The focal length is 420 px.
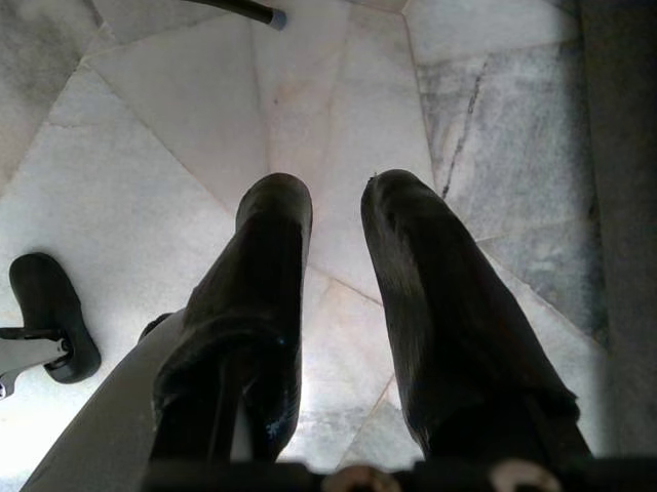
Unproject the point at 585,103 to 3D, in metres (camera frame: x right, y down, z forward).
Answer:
(0.426, -0.222, 0.678)

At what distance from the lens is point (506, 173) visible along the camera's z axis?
668 millimetres

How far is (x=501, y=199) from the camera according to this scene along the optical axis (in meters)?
0.669

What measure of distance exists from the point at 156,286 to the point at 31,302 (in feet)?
0.551

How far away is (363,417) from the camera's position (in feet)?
2.158

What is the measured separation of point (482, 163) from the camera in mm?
663

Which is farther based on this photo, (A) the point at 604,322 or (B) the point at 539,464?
(A) the point at 604,322

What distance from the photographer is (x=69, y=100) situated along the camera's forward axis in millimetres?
586

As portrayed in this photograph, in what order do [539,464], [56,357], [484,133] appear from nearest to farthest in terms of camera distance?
[539,464] < [56,357] < [484,133]

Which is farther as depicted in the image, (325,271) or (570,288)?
(570,288)

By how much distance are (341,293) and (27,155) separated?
500 mm

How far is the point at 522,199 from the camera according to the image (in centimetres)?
67.3

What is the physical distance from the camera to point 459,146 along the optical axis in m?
0.657

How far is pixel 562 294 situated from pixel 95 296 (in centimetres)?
74.4

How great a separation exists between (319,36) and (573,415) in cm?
64.6

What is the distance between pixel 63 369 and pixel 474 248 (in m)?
0.673

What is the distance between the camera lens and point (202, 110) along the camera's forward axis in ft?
1.992

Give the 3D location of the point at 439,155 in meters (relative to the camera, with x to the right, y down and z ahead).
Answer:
(0.175, -0.130, 0.653)

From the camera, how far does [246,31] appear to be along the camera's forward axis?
608 mm

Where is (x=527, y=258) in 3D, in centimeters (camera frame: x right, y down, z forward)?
(32.8, 3.7, 67.9)

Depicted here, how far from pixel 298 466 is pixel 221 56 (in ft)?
2.106

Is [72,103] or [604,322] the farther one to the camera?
[604,322]

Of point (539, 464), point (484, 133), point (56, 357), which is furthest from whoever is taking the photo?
point (484, 133)
